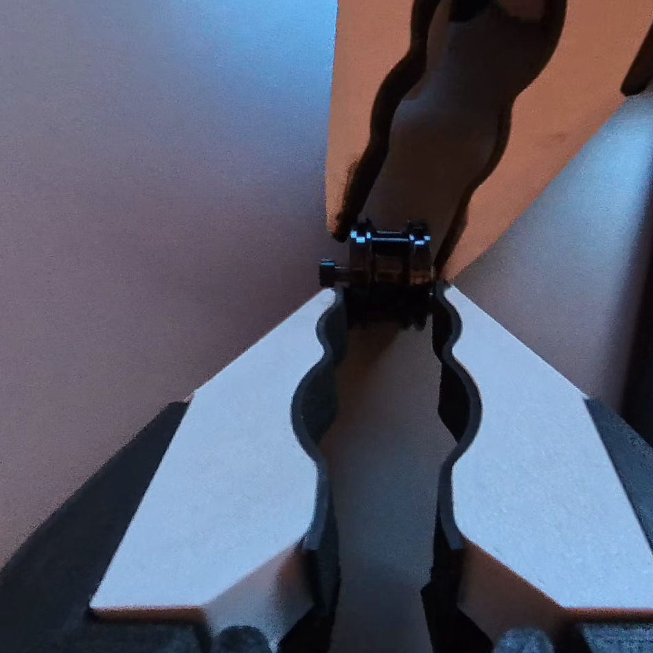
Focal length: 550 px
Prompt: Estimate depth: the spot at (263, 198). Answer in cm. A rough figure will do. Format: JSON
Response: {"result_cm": 17}

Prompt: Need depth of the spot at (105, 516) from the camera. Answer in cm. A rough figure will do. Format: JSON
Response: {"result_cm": 8}

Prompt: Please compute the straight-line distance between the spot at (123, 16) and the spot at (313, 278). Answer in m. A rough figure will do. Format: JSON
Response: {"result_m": 0.11}

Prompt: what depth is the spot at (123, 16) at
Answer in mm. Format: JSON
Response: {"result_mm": 194}

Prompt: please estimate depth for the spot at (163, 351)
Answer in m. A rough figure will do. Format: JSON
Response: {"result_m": 0.16}

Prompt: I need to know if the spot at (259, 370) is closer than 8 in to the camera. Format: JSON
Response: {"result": true}

